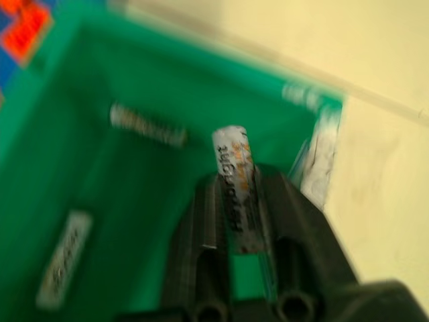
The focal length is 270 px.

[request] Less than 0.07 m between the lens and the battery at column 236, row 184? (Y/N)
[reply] N
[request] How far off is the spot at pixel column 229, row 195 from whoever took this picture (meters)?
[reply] Roughly 0.097 m.
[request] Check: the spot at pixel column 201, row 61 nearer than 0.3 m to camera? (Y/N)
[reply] Y
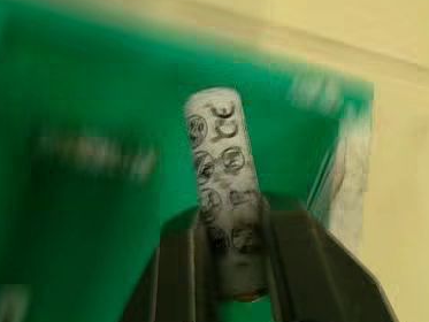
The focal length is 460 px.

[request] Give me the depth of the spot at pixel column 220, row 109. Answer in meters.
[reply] I'd say 0.105 m.
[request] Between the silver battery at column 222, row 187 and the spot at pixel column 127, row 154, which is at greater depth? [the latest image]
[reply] The spot at pixel column 127, row 154 lies farther out.
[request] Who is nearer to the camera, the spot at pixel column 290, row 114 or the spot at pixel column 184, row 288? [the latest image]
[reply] The spot at pixel column 184, row 288.
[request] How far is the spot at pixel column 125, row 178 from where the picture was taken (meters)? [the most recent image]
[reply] 0.186 m, roughly.
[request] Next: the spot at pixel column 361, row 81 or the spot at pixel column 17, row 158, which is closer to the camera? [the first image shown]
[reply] The spot at pixel column 17, row 158 is closer.
